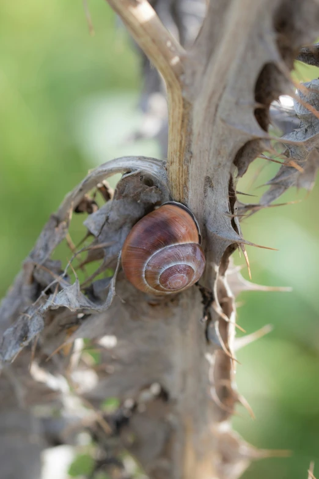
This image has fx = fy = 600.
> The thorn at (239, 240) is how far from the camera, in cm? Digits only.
13
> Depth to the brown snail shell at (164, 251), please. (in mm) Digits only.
140
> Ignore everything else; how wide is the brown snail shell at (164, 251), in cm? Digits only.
2
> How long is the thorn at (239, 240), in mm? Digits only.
15
